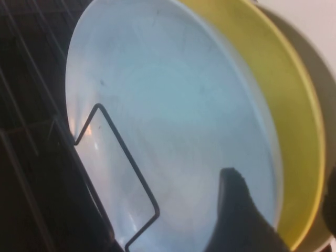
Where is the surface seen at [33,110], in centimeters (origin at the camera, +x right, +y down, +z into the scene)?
(-11.5, -1.6, 28.1)

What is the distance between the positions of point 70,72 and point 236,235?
0.629ft

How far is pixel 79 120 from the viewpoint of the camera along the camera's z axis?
25.3 centimetres

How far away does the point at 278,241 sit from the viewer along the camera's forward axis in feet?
0.225

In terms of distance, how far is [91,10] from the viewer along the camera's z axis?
0.617 feet

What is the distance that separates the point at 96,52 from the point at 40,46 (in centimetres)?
14.0

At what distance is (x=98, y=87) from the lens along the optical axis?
0.752 feet

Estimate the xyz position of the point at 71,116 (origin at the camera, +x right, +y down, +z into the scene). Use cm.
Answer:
(-7.3, -1.0, 25.3)

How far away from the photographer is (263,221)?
0.257 feet

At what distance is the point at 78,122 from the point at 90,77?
0.144ft

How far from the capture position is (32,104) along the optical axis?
28.4 centimetres

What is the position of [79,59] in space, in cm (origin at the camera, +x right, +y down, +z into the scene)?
(-5.8, -4.9, 22.1)

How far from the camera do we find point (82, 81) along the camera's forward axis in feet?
0.761

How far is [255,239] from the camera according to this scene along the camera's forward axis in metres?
0.069

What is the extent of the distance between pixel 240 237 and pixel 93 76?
18.0 centimetres

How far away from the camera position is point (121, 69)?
0.208 m
